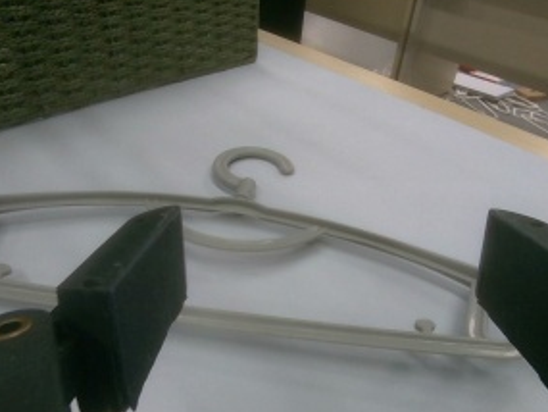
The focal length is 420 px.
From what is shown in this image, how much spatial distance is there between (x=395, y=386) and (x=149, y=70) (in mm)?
378

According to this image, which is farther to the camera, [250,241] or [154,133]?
[154,133]

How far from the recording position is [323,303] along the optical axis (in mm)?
240

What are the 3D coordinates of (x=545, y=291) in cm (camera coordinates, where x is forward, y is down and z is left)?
(7.7, 1.6, -5.2)

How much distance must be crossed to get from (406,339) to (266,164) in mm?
188

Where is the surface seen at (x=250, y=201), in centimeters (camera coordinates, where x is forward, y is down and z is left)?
(29.7, -0.3, 1.6)

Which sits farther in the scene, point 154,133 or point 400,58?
point 400,58

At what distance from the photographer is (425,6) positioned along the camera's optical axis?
5.416 feet

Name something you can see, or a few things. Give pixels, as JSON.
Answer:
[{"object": "flat hanger", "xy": [254, 228]}]

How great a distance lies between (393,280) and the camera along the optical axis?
0.257 metres

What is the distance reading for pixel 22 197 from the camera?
0.939ft

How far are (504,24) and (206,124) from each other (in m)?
1.531

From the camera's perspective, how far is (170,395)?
195mm

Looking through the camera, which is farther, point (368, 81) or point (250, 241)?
point (368, 81)

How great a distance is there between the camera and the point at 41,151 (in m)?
0.345

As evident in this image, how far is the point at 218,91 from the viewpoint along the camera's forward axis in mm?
458

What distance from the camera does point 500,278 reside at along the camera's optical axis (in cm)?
9.1

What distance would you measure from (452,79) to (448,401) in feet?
7.828
